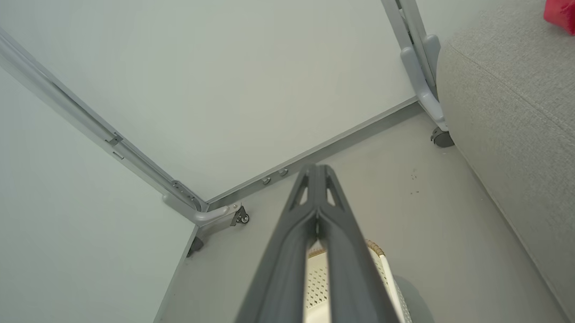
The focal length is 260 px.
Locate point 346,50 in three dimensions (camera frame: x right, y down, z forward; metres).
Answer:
(0.169, -0.319, 0.725)

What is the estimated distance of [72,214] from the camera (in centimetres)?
71.6

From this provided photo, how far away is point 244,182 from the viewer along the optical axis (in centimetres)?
106.5

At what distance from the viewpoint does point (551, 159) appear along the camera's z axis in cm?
21.7

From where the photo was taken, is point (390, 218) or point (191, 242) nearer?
point (390, 218)

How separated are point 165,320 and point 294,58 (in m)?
0.937

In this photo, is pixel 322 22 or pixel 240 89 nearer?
pixel 322 22

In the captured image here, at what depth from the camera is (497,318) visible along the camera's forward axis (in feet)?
1.282

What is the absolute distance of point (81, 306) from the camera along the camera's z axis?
65.4 cm

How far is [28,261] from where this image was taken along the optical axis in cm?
60.8

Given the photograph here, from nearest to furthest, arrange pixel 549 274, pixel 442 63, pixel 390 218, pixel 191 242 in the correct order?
1. pixel 549 274
2. pixel 442 63
3. pixel 390 218
4. pixel 191 242

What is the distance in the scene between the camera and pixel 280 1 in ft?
2.188

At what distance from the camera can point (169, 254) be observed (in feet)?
2.946

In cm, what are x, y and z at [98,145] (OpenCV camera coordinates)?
(-58.7, -5.2, 84.7)

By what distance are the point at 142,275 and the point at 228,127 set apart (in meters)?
0.514

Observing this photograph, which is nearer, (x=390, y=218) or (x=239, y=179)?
(x=390, y=218)

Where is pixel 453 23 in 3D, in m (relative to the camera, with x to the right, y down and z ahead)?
(0.447, -0.373, 0.649)

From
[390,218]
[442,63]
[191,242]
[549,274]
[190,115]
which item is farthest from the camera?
[191,242]

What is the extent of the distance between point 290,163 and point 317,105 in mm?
254

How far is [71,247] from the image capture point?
686 mm

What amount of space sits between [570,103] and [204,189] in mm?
1087

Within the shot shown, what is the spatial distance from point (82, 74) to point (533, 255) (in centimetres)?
115.5

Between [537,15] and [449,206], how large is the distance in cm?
39.9
